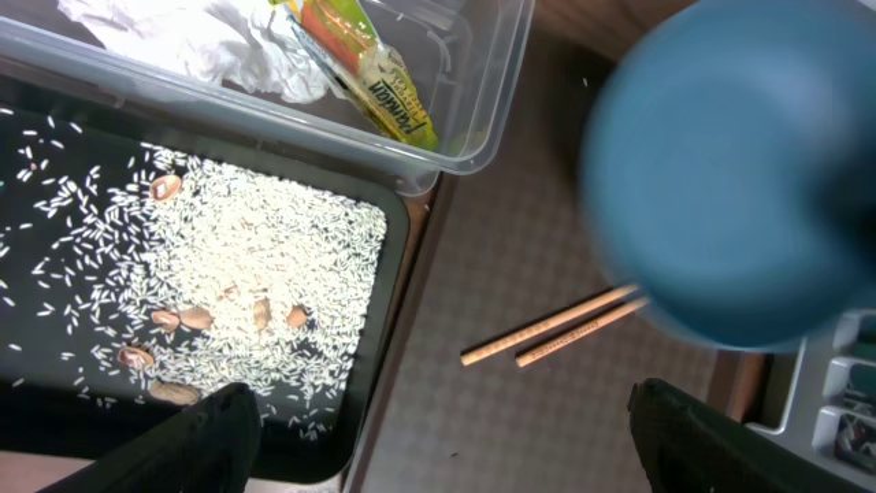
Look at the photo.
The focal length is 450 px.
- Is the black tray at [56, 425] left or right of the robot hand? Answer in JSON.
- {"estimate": "left"}
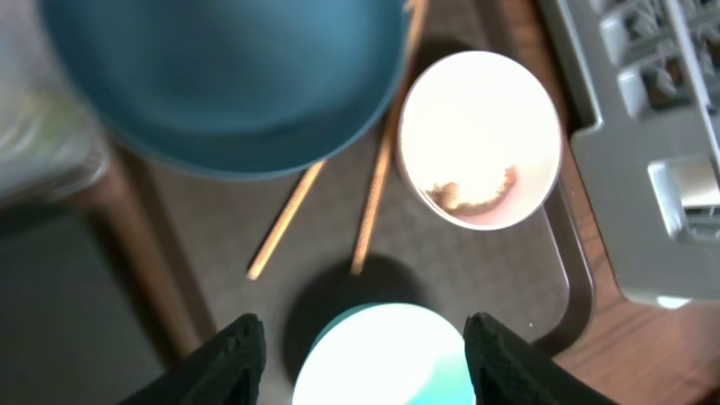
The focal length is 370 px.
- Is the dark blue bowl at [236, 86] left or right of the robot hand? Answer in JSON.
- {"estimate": "left"}
